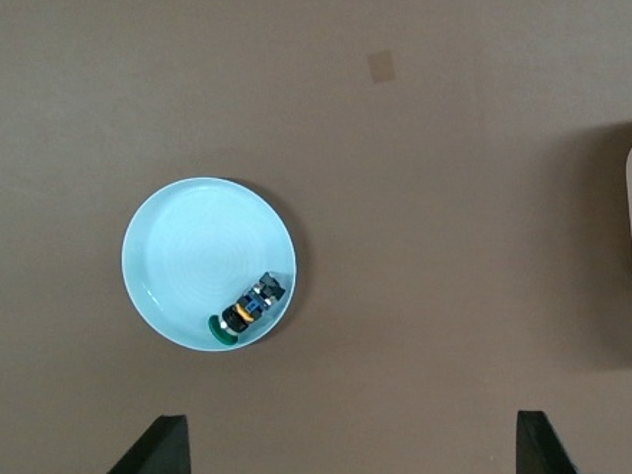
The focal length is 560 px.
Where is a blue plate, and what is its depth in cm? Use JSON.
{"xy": [201, 242], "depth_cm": 59.1}
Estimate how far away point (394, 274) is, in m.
0.584
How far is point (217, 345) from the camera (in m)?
0.584
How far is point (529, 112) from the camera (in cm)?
55.6
